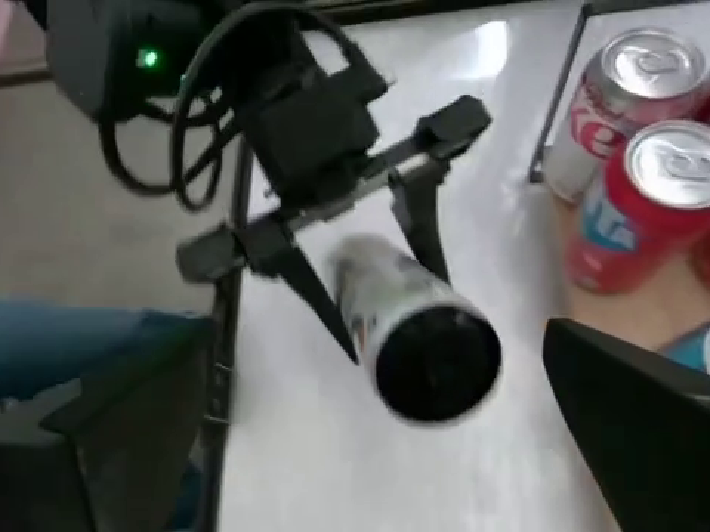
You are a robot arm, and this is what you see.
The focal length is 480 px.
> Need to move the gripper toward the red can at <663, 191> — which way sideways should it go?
right
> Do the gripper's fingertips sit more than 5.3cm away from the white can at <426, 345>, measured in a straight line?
Yes.
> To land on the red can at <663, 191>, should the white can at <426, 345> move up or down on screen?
up
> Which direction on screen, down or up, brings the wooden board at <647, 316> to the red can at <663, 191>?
up
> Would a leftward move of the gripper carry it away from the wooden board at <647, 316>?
Yes.
